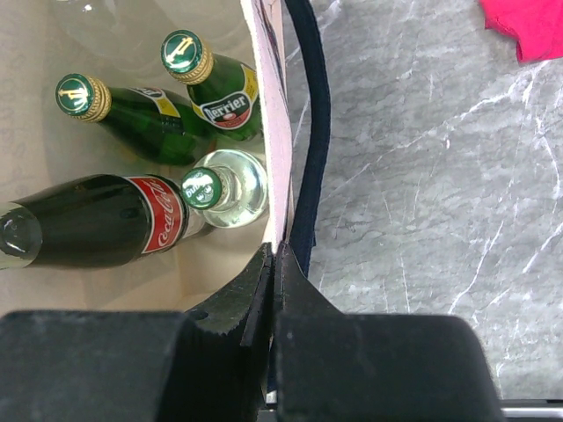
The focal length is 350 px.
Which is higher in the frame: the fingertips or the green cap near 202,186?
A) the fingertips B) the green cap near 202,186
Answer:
B
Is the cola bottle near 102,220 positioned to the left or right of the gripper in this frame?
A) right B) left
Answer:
B
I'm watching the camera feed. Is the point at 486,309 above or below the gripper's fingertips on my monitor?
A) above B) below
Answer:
B
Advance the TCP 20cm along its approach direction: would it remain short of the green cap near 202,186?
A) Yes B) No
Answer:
B
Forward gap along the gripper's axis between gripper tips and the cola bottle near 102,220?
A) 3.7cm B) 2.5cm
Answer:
A
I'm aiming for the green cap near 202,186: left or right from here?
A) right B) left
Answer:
B
